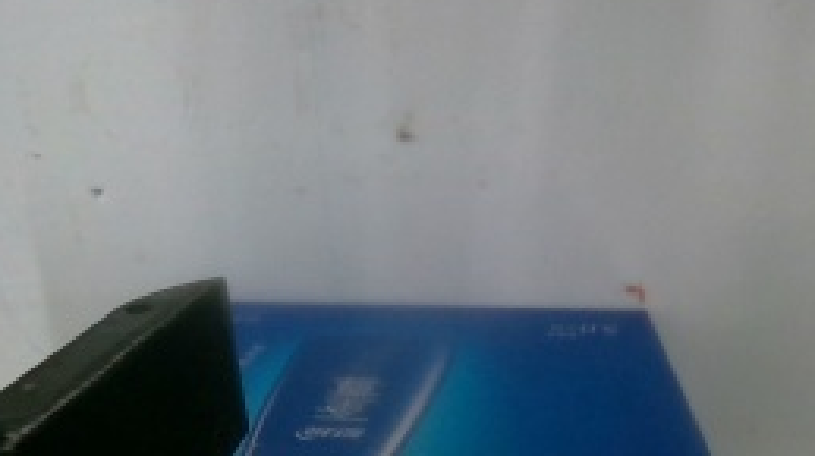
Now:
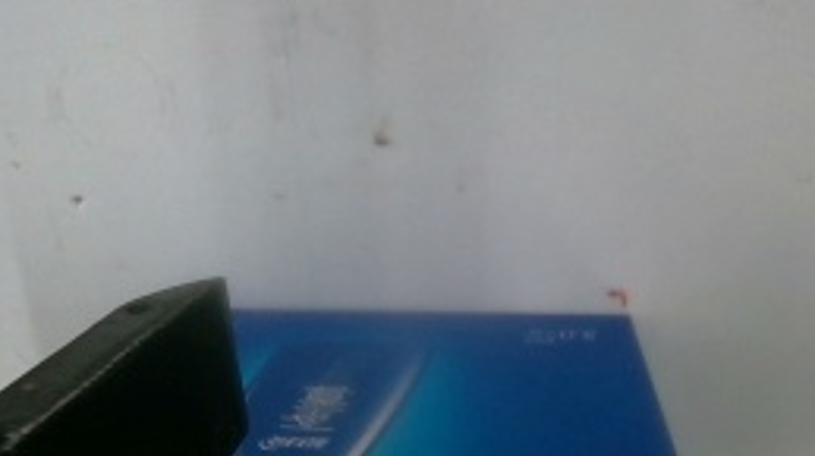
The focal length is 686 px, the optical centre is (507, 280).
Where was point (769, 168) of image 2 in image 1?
[787, 167]
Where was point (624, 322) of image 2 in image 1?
[643, 318]
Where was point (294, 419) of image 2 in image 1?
[327, 410]
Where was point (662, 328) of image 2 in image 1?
[679, 324]
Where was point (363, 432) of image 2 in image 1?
[398, 423]
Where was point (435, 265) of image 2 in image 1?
[456, 260]
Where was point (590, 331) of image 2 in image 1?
[610, 326]
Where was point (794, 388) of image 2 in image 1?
[807, 384]
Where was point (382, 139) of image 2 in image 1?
[405, 135]
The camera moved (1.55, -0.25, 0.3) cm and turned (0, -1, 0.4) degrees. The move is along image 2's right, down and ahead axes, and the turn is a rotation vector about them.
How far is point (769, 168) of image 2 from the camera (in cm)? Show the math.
In image 1: (787, 167)
Lens distortion: small
With the camera's turn undone = (787, 167) rotated by (0, 1, -0.4) degrees = (800, 164)
Shift in x = 800 - 769 = 31 px
Pixels from centre = 800 - 507 = 293 px
Depth = (focal length * move right - pixels from centre * move ahead) / shift = (686 * 1.55 - 293 * 0.3) / 31 = (1063.3 - 87.9) / 31 = 975.4 / 31 = 31.5 cm
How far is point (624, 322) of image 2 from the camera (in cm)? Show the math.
In image 1: (643, 318)
Lens distortion: small
With the camera's turn undone = (643, 318) rotated by (0, 1, -0.4) degrees = (656, 317)
Shift in x = 656 - 624 = 32 px
Pixels from centre = 656 - 507 = 149 px
Depth = (focal length * move right - pixels from centre * move ahead) / shift = (686 * 1.55 - 149 * 0.3) / 32 = (1063.3 - 44.7) / 32 = 1018.6 / 32 = 31.8 cm
